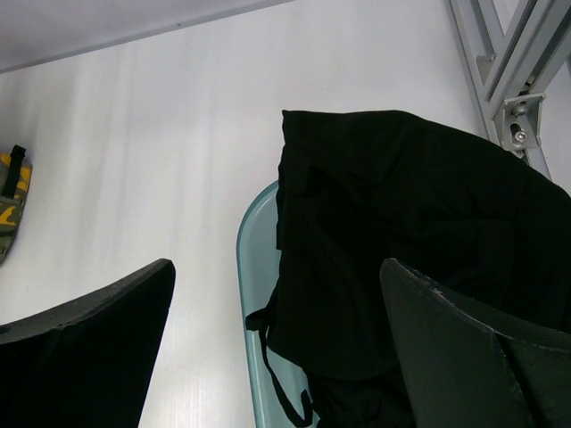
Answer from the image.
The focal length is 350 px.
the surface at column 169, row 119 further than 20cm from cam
yes
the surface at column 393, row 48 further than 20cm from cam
yes
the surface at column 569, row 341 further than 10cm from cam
no
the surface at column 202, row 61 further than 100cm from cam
no
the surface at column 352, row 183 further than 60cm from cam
no
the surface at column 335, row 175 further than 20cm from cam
yes
